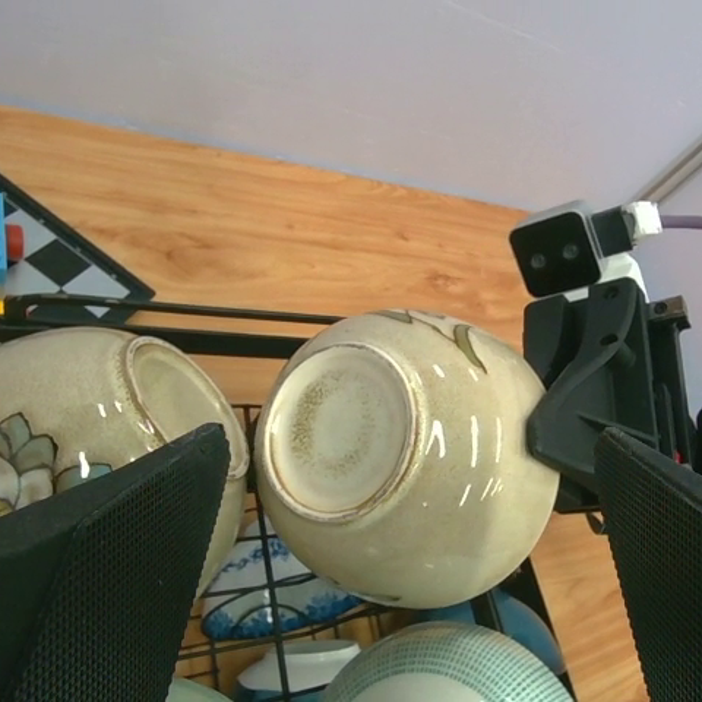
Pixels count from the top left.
I'm curious how wide the cream bowl at column 405, row 486 is.
Options: 3 inches | 7 inches | 4 inches
4 inches
How far is the rack from where the picture was taken?
Options: 17 inches | 8 inches | 11 inches | 24 inches
17 inches
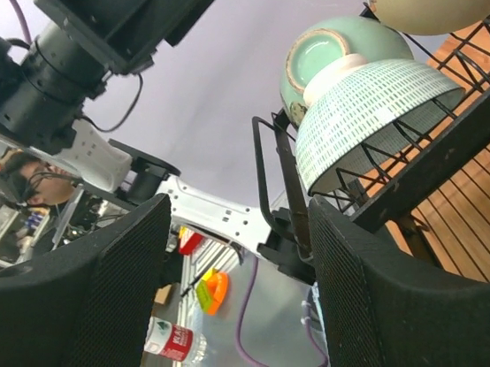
I'm curious how wide the large white bowl at column 386, row 93 is.
Options: 2 inches | 4 inches
2 inches
How far is the large white bowl at column 386, row 93 from where the picture was taken?
Options: 30 inches | 15 inches | 8 inches
8 inches
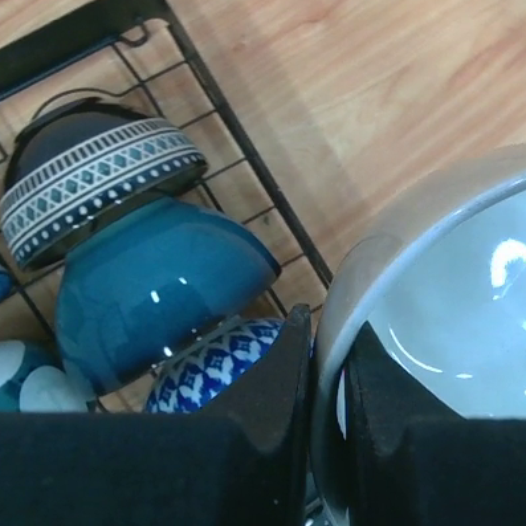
How far is the teal bowl at column 167, row 272 from where the picture was taken?
Options: 10 inches | 6 inches
10 inches
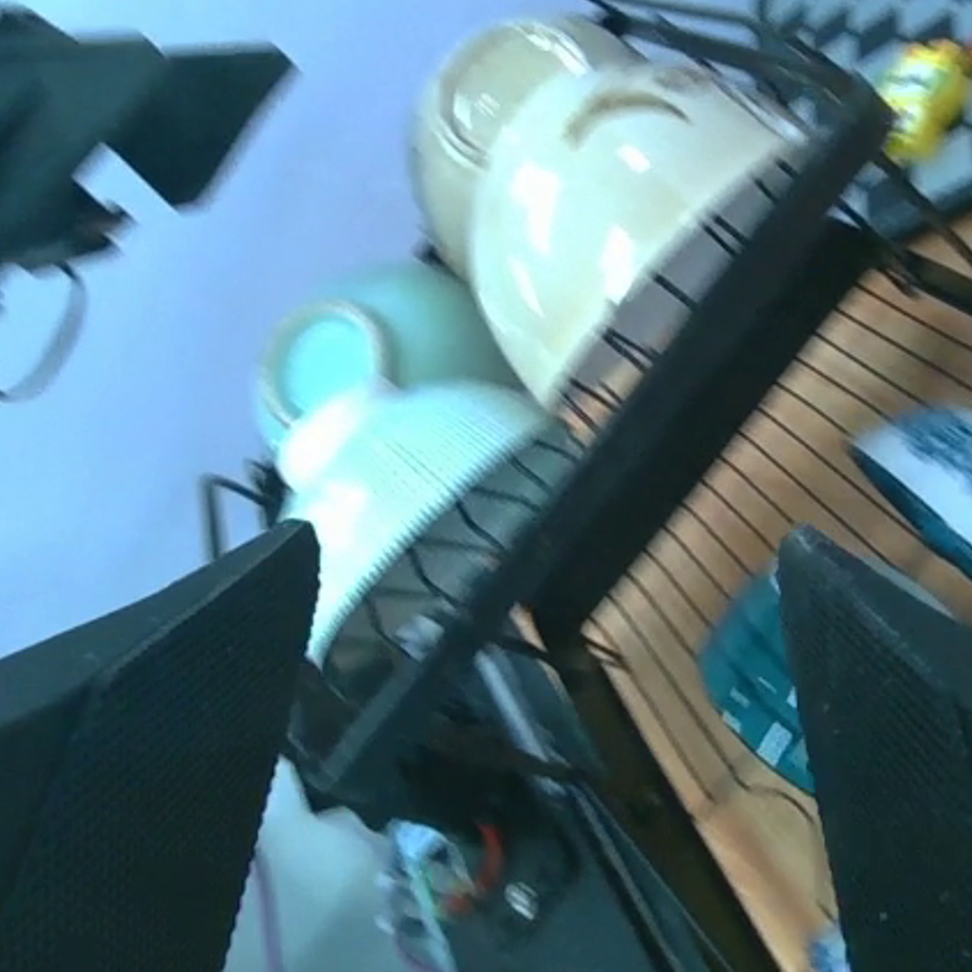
How far is the large white bowl at column 639, row 148 from where the picture was taken?
Options: 19 inches | 10 inches
10 inches
